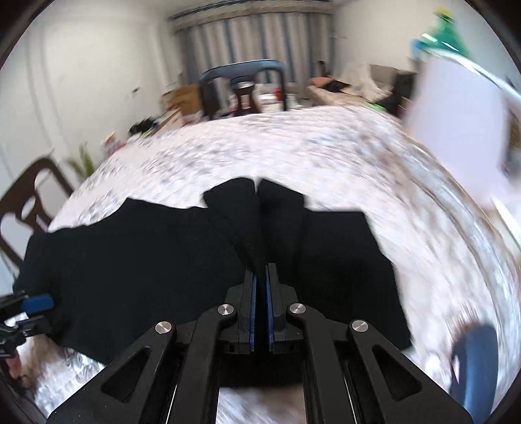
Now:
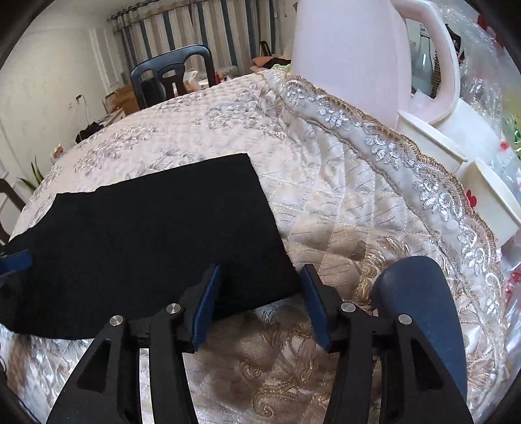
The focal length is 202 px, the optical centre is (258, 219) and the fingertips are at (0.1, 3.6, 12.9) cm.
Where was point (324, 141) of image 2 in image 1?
[433, 211]
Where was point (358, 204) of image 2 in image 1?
[452, 273]
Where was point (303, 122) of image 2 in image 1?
[417, 188]
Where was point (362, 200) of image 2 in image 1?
[455, 271]
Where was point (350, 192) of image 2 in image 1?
[447, 263]
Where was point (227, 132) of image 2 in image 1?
[336, 175]
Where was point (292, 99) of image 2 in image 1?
[413, 166]
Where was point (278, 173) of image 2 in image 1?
[396, 235]
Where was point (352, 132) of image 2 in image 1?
[460, 214]
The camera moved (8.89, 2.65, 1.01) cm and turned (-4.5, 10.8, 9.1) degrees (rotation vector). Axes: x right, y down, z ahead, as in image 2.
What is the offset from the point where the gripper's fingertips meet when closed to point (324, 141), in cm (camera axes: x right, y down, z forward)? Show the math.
Match in image 1: (433, 211)
Lens distortion: too large to triangulate
Estimated depth ≈ 17.6 cm
Right of the camera ≈ 6.3 cm
Down from the camera ≈ -7.5 cm
From the fingertips = (right, down, depth) − fingertips = (6.3, -7.5, 17.6) − (0.1, 3.6, 12.9) = (6.2, -11.1, 4.7) cm
Between the fingers? no
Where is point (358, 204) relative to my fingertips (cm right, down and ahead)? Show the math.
Match in image 1: (452, 273)
Lens distortion: too large to triangulate
Estimated depth ≈ 14.8 cm
Right of the camera ≈ 8.1 cm
Down from the camera ≈ -1.3 cm
From the fingertips = (right, down, depth) − fingertips = (8.1, -1.3, 14.8) − (0.1, 3.6, 12.9) = (8.0, -4.9, 1.9) cm
Between the fingers? no
